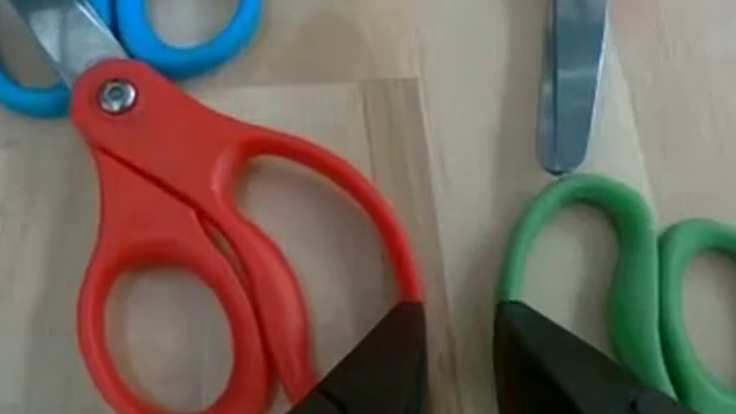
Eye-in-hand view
### Is it pixel (551, 219) or pixel (659, 408) that's closer to the camera?
pixel (659, 408)

### Tell me how far into the scene pixel (1, 239) sits, measured from the camera. (Unit: cm)
11.3 cm

### Is the gap between the camera and pixel (182, 284) smaller than 20 cm?
yes

### Looking at this photo, what's the depth of pixel (498, 327), in cm?
10.0 cm

### Find the distance between pixel (345, 327) and the camera. (Unit: cm)
11.0 cm

### Not the pixel distance, the real one: how far is pixel (659, 408) from pixel (1, 239), in cm?
10.3 cm

